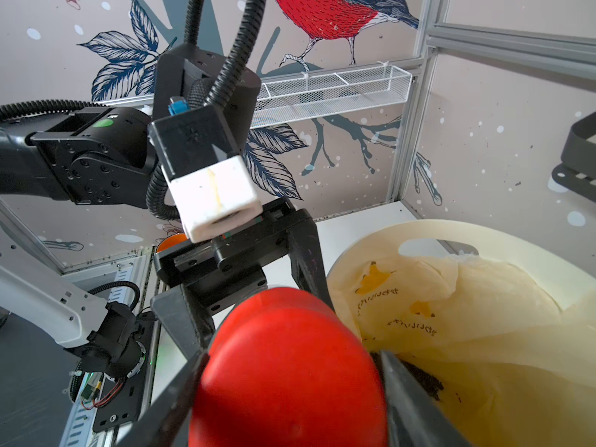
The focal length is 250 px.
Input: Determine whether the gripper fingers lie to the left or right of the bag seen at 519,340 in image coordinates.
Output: left
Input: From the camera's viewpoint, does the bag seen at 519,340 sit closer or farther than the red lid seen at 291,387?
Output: farther
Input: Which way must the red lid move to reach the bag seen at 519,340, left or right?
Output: right
